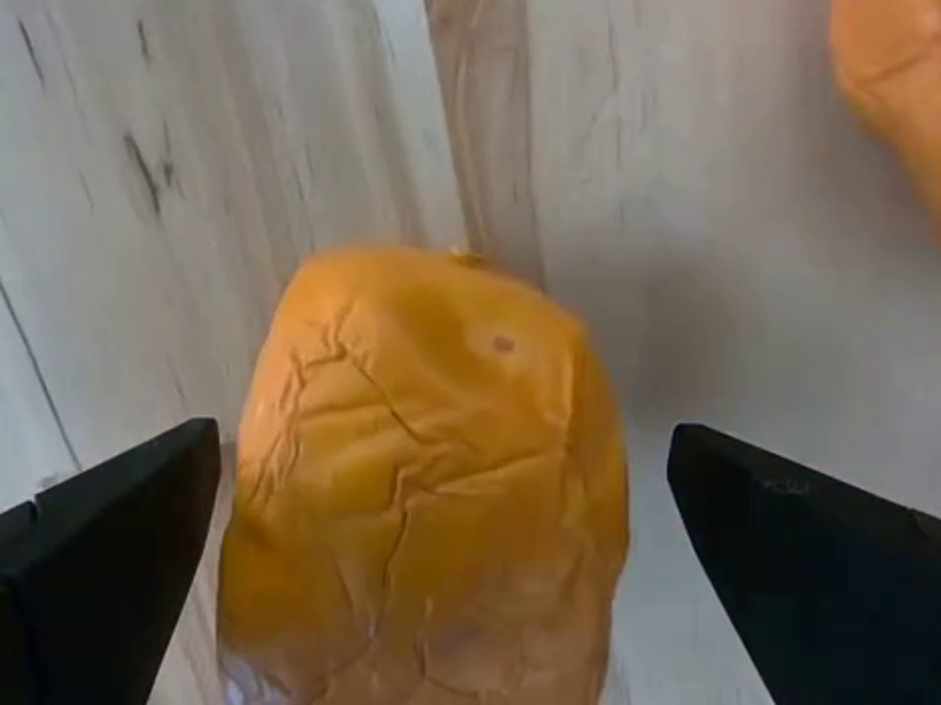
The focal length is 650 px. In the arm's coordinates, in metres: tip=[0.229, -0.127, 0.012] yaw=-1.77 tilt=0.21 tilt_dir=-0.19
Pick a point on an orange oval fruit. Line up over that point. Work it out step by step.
Orange oval fruit: at (428, 532)
Spot straight below the gripper: (446, 461)
Offset right in the picture ≈ -0.006 m
Offset up in the picture ≈ 0.004 m
Picture right, in the arm's axes = (cos(yaw), sin(yaw)) = (cos(-1.77), sin(-1.77)) = (-0.198, -0.980)
Picture up, in the arm's axes = (-sin(yaw), cos(yaw)) = (0.980, -0.198)
Move = offset right · picture right + offset up · picture up = -0.006 · (-0.198, -0.980) + 0.004 · (0.980, -0.198) = (0.005, 0.005) m
Target = tip + move = (0.229, -0.127) + (0.005, 0.005) = (0.234, -0.122) m
Length of the move = √(0.005² + 0.005²) = 0.007 m
Lined up to begin with (within 0.02 m)? 0.007 < 0.02, so yes
